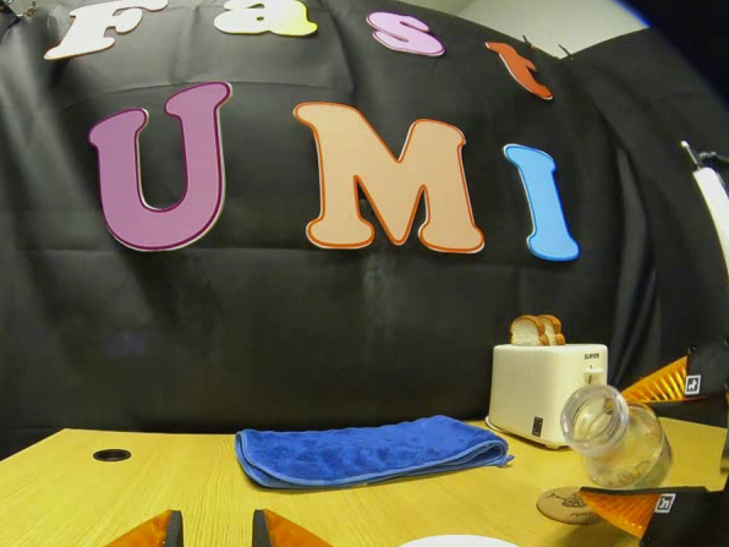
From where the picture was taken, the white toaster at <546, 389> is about five hundred four millimetres away.
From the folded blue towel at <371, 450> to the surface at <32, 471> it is four hundred five millimetres.
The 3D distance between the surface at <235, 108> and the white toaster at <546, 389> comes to seven hundred fifteen millimetres.
